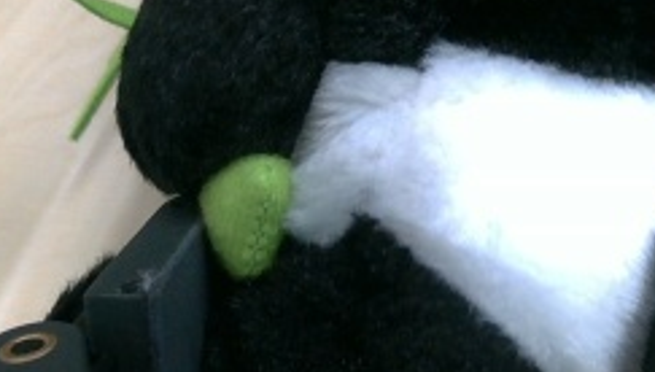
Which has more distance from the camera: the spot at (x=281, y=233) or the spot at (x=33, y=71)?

The spot at (x=33, y=71).

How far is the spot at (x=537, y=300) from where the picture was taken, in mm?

93 mm.

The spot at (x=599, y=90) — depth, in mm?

96 mm.

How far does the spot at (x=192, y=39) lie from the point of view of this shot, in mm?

80 mm.

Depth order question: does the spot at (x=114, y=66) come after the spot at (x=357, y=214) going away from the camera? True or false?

True.

